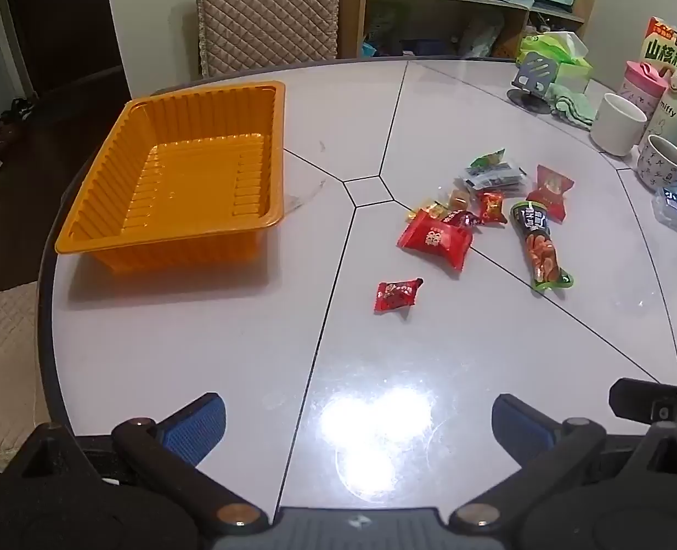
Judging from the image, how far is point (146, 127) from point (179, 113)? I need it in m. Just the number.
0.049
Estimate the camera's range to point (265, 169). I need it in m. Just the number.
0.462
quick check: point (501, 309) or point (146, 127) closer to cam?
point (501, 309)
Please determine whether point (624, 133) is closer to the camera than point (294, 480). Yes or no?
No
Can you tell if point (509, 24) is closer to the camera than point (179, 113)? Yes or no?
No
